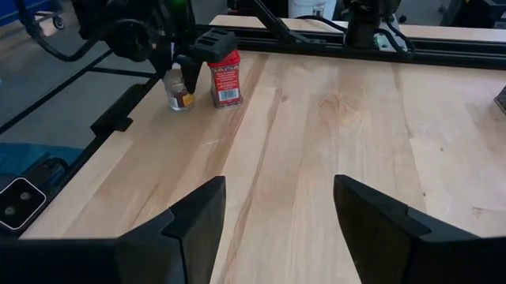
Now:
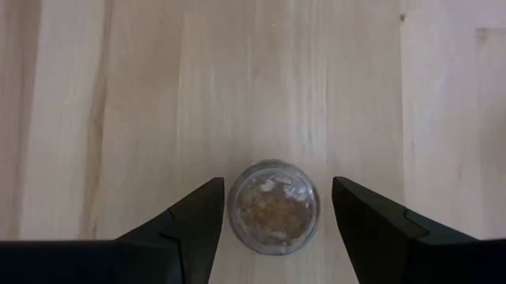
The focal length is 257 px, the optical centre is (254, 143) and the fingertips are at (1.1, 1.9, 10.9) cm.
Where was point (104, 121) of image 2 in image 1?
[246, 222]
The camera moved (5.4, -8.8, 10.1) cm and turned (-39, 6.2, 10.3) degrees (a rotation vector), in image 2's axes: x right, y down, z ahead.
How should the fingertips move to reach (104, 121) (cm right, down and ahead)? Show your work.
In image 1: (246, 222)
Lens distortion: small
Corrected for the turn = (246, 222) rotated by (39, -6.2, -10.3) degrees = (214, 43)
Parallax in x = 214 − 104 = 110 px
Pixels from centre = 214 − 254 = -40 px
Depth = (focal length × move right − pixels from centre × move ahead) ÷ parallax = (257 × 5.4 − (-40) × 10.1) ÷ 110 = (1387.8 − (-404)) ÷ 110 = 1791.8 ÷ 110 = 16.3 cm
Right of the camera = (x − centre x) × depth ÷ focal length = (104 − 254) × 16.3 ÷ 257 = -9.5 cm
Down from the camera = (y − centre y) × depth ÷ focal length = (121 − 143) × 16.3 ÷ 257 = -1.4 cm
From the fingertips = (right, down, depth) − fingertips = (-9.5, -1.4, 16.3) − (1.1, 1.9, 10.9) = (-10.6, -3.3, 5.4) cm
If I closed now, would that point be between the fingertips? no
